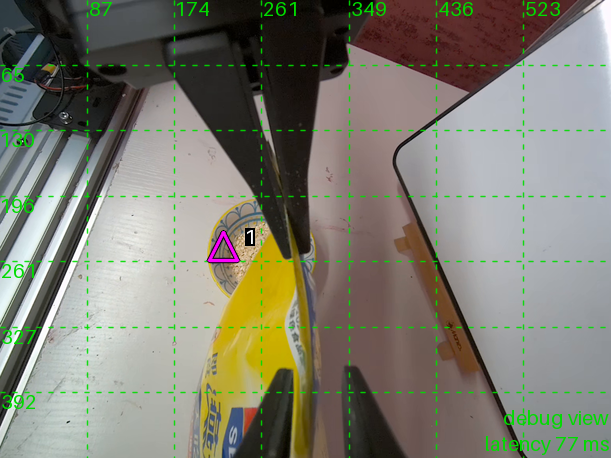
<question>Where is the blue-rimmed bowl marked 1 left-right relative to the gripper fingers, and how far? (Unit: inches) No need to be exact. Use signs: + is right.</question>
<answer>-4</answer>
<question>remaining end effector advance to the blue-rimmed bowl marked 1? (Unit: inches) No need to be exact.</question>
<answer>8</answer>
